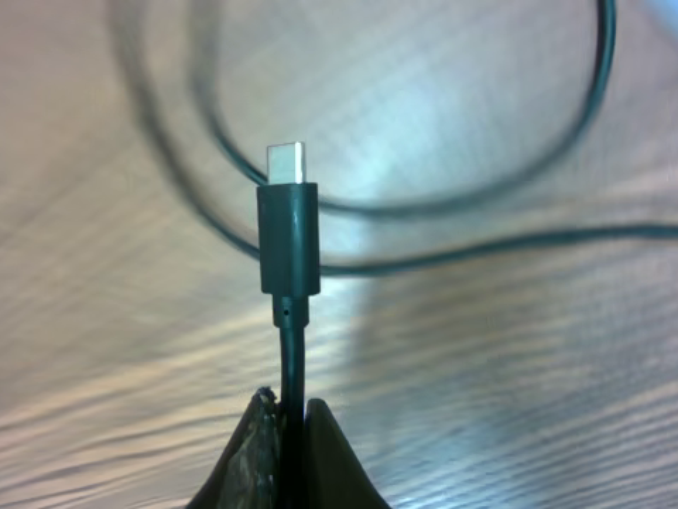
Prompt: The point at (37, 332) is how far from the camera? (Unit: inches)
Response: 8.7 inches

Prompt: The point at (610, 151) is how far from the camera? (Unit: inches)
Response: 6.8 inches

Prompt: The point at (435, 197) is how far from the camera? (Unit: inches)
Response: 7.3 inches

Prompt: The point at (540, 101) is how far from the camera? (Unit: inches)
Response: 6.9 inches

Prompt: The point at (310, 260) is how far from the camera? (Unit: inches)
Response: 3.4 inches

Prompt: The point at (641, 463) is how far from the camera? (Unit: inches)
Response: 7.0 inches

